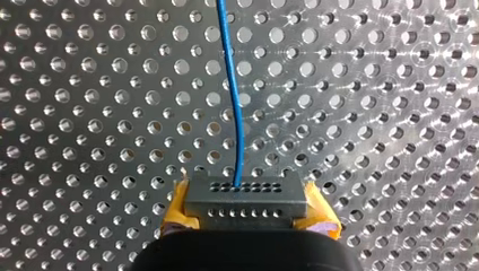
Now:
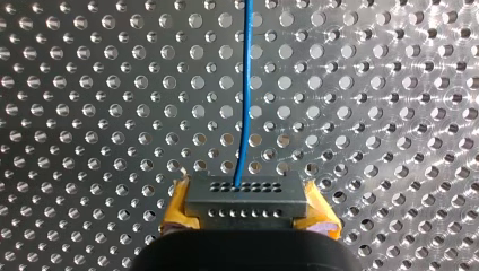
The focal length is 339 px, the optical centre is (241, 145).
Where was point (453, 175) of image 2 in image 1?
[443, 166]
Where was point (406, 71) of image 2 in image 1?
[400, 59]
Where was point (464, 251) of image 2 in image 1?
[451, 240]
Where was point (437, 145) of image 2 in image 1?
[429, 135]
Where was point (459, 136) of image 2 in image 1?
[451, 126]
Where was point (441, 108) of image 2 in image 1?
[434, 98]
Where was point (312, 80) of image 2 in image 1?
[304, 67]
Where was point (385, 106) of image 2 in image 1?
[379, 95]
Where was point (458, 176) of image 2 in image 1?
[448, 167]
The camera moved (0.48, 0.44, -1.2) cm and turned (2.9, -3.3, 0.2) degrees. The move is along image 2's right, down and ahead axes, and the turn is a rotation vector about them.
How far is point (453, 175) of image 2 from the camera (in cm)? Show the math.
Same point in image 1: (443, 166)
Lens distortion: small
With the camera's turn undone = (443, 166) rotated by (-2.9, 3.3, -0.2) degrees = (472, 184)
Disparity in x = 472 - 453 = 19 px
Pixels from centre = 472 - 241 = 231 px
Depth = (focal length · move right - pixels from centre · move ahead) / disparity = (339 · 0.48 - 231 · (-1.2)) / 19 = (162.72 - (-277.2)) / 19 = 439.92 / 19 = 23.2 cm
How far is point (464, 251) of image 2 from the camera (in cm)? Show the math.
Same point in image 1: (451, 240)
Lens distortion: small
With the camera's turn undone = (451, 240) rotated by (-2.9, 3.3, -0.2) degrees = (483, 262)
Disparity in x = 483 - 464 = 19 px
Pixels from centre = 483 - 241 = 242 px
Depth = (focal length · move right - pixels from centre · move ahead) / disparity = (339 · 0.48 - 242 · (-1.2)) / 19 = (162.72 - (-290.4)) / 19 = 453.12 / 19 = 23.8 cm
